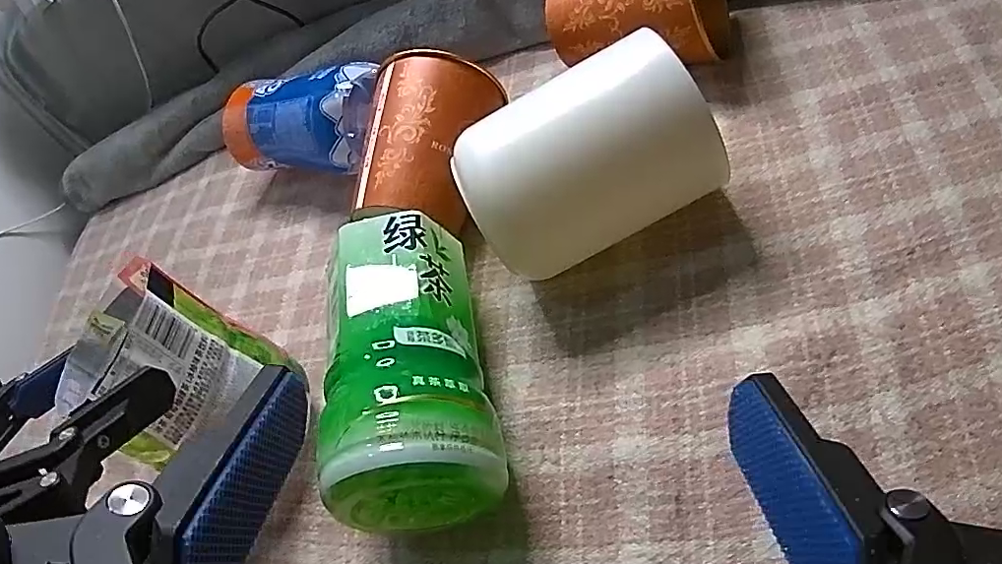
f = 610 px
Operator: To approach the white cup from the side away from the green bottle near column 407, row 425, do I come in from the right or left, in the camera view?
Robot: right
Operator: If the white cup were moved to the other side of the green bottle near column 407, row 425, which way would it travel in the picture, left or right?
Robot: left
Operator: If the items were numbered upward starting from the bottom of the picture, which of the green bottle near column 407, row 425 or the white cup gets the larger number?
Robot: the white cup
